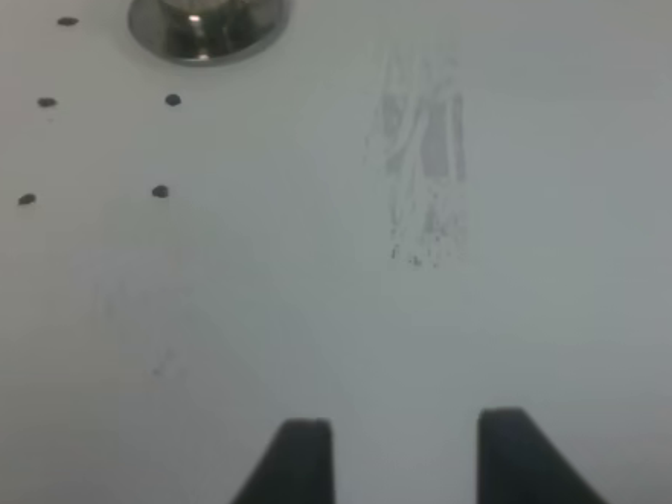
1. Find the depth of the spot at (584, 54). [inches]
~20.7 in
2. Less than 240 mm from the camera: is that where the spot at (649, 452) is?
no
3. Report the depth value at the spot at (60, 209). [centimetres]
~47.6 cm
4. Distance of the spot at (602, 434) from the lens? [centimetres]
~37.6 cm
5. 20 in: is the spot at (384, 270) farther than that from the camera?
no
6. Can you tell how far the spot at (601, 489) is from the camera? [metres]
~0.362 m
